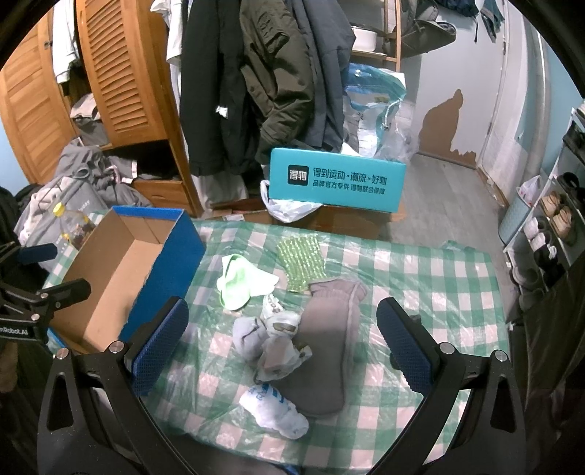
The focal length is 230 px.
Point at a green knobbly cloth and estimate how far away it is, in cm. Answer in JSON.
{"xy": [302, 267], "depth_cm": 38.6}
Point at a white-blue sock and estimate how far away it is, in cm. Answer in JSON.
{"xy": [274, 406], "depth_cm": 21.2}
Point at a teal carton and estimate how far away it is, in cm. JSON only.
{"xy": [336, 181], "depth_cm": 53.6}
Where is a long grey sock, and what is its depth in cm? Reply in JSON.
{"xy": [329, 344], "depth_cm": 27.8}
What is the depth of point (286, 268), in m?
0.386
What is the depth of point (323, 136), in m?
0.541
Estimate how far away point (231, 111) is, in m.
0.548
